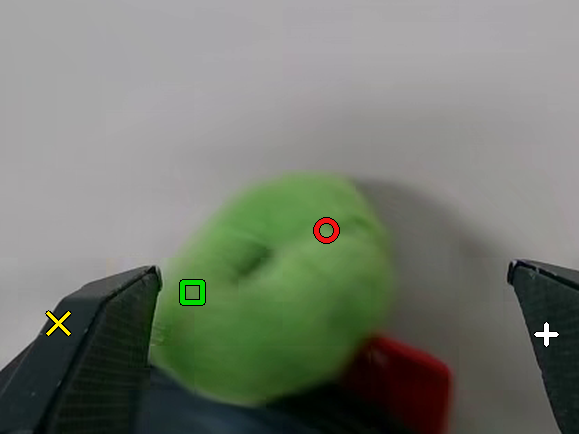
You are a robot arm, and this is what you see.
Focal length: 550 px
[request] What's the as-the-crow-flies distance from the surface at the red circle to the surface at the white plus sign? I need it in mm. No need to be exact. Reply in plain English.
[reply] A string stretched from the surface at the red circle to the surface at the white plus sign would measure 45 mm.
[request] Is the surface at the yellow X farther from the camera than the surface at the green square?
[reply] No.
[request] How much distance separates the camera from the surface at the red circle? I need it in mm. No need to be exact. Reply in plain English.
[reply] The depth of the surface at the red circle is 111 mm.
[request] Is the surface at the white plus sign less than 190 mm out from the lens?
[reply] Yes.
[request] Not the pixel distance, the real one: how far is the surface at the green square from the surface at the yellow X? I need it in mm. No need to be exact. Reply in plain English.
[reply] The 3D distance between the surface at the green square and the surface at the yellow X comes to 40 mm.
